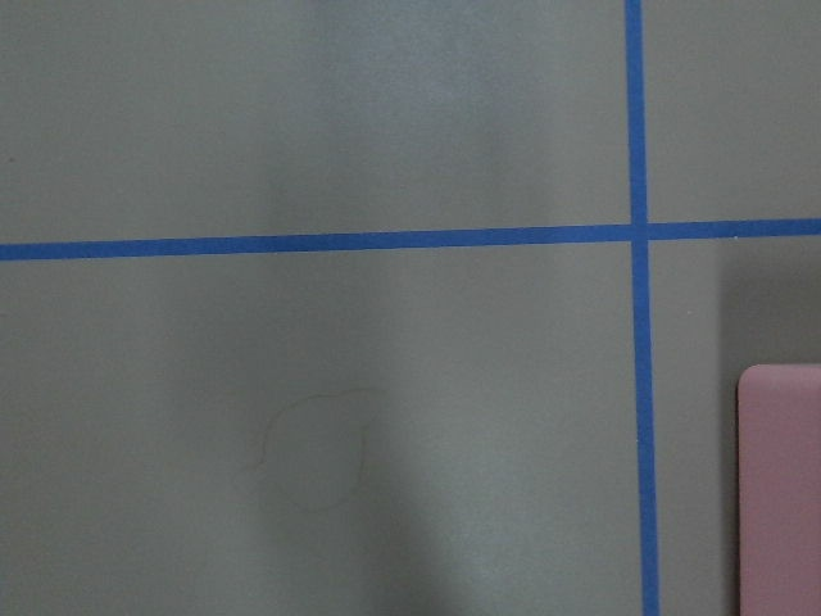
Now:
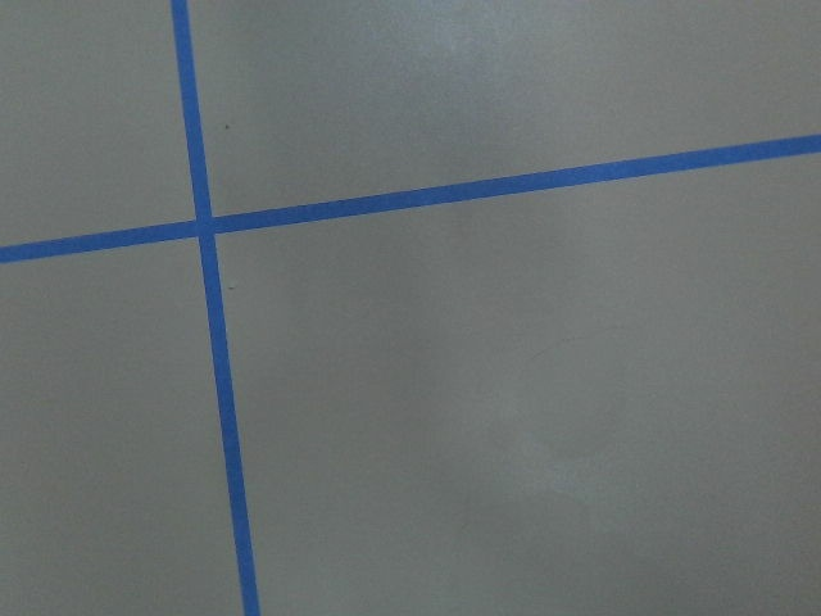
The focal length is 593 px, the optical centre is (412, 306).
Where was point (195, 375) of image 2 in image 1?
out of view
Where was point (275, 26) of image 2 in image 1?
[68, 68]
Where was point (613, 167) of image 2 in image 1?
[374, 237]
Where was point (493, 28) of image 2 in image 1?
[274, 94]
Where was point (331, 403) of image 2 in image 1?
[86, 436]
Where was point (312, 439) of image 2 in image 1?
[64, 469]
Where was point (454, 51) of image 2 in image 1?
[235, 112]
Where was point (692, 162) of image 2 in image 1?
[446, 240]
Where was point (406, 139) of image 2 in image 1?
[182, 189]
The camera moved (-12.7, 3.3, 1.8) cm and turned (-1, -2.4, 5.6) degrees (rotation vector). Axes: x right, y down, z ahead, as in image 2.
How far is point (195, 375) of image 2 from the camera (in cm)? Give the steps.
Same point in image 1: out of view, so can't triangulate
Depth ≈ 35.5 cm
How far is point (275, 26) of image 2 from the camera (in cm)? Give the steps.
Same point in image 1: (68, 68)
Lens distortion: small
With the camera's turn undone = (68, 68) rotated by (1, 2.4, -5.6) degrees = (77, 95)
Shift in x = 77 - 275 = -198 px
Pixels from centre = 77 - 412 = -335 px
Depth = (focal length * move right - pixels from centre * move ahead) / shift = (593 * (-12.7) - (-335) * 1.8) / (-198) = (-7531.1 - (-603)) / (-198) = -6928.1 / (-198) = 35.0 cm
